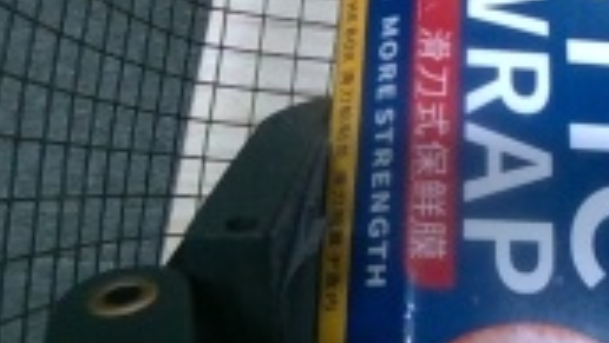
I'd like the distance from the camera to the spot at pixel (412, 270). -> 3.2 in
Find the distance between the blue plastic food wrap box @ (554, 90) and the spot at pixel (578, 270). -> 0.8 in
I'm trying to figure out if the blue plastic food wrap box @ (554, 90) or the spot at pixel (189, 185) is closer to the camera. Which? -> The blue plastic food wrap box @ (554, 90)
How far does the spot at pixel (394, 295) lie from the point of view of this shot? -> 3.2 in
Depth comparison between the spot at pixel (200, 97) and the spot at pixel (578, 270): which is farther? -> The spot at pixel (200, 97)
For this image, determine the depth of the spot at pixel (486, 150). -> 3.3 in
